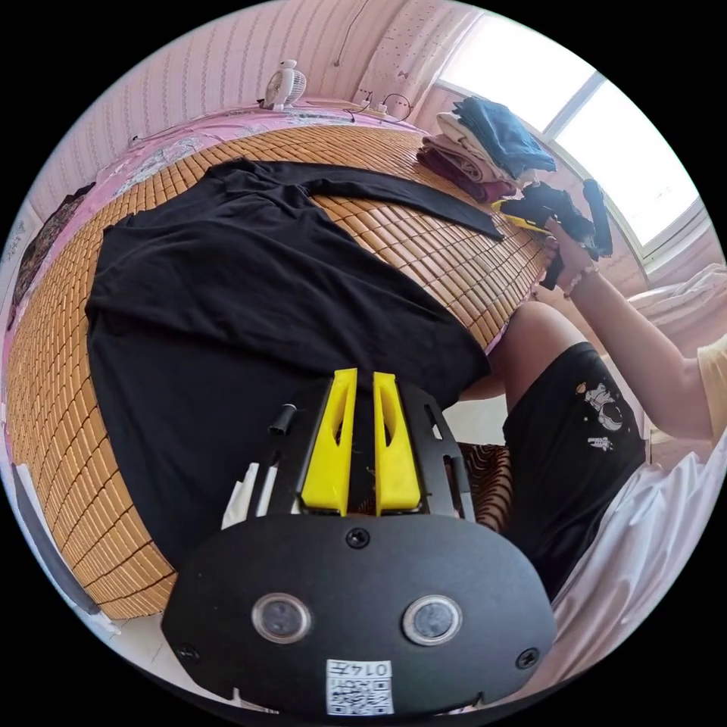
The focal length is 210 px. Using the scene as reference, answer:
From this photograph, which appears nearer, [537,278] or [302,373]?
[302,373]

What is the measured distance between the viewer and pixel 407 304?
0.240 m

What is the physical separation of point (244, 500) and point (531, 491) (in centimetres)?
30.5

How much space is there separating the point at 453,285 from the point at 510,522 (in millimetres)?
343

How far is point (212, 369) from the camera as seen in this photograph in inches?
6.64

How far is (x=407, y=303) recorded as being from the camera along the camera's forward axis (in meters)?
0.240

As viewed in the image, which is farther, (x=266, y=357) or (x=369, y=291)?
(x=369, y=291)

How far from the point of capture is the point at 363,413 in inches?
8.11

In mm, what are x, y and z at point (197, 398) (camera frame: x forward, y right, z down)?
(158, -156, 26)

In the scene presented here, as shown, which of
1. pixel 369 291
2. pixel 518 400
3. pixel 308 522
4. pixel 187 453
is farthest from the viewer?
pixel 518 400

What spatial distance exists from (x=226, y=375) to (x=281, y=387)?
55 millimetres

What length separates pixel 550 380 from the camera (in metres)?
0.239

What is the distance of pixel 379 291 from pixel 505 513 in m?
0.332

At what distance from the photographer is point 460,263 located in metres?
0.309

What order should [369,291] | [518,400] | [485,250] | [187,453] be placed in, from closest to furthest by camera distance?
1. [187,453]
2. [369,291]
3. [518,400]
4. [485,250]

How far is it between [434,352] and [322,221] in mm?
222

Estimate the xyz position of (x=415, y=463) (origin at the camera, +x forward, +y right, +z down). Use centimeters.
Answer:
(7.2, 1.8, 3.4)

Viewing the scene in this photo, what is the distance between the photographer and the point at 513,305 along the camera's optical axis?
0.328 metres

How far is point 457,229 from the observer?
1.135ft

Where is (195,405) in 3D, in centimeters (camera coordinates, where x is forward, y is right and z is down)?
(15.6, -15.7, 3.2)

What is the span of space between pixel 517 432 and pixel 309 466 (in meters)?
0.311

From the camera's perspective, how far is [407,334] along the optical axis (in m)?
0.229
